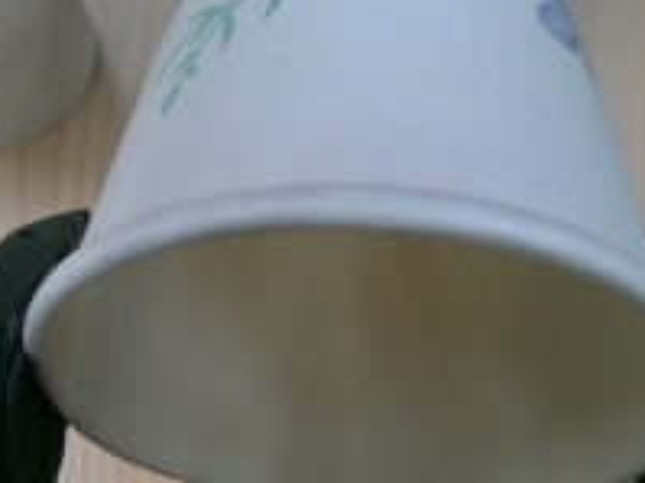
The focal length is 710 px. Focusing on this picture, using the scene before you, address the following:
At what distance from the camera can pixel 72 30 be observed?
0.699ft

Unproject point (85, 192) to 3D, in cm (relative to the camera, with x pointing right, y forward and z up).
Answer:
(-8.2, 23.6, 1.7)

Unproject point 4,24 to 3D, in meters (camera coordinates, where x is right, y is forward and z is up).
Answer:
(-0.082, 0.176, 0.056)

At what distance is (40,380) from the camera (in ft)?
0.241

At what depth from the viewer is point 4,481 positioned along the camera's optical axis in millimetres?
68

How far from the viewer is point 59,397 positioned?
0.252 ft

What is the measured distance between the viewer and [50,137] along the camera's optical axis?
0.238m

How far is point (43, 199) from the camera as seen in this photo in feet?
0.768

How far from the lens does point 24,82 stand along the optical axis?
0.204 meters

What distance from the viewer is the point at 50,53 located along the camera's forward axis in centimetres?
20.5

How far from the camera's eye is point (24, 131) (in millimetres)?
229
